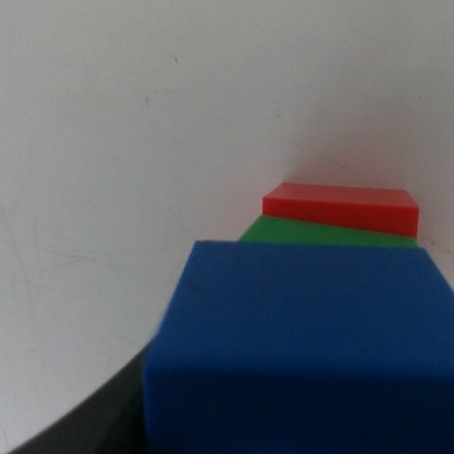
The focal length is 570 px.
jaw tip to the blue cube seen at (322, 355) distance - 20mm
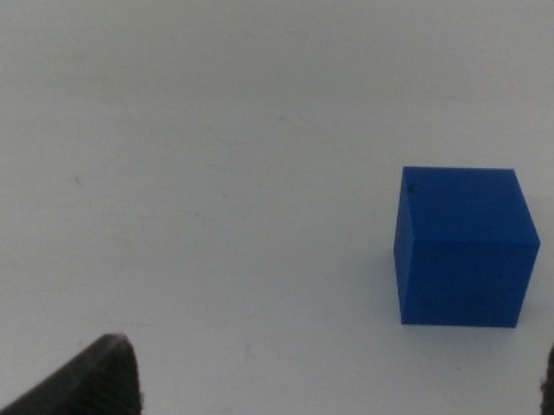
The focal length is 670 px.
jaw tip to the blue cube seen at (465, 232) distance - 167mm
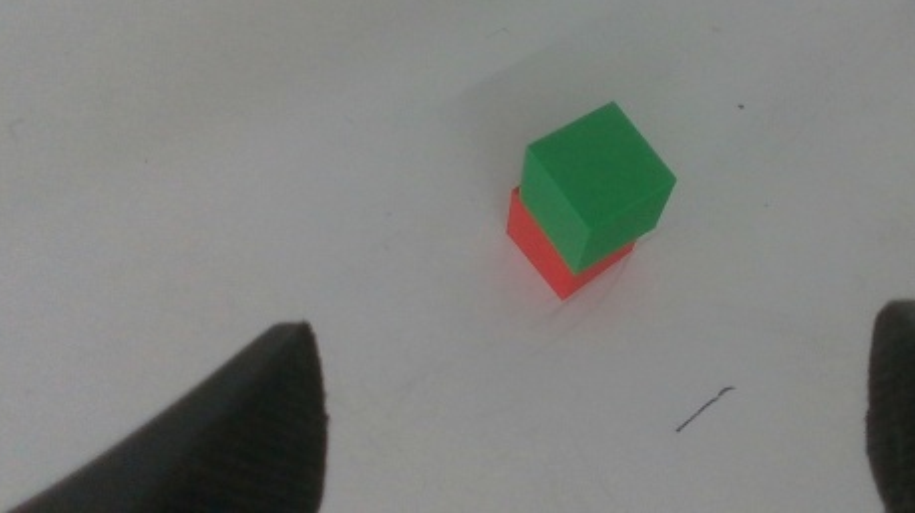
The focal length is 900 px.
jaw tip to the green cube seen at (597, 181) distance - 295mm
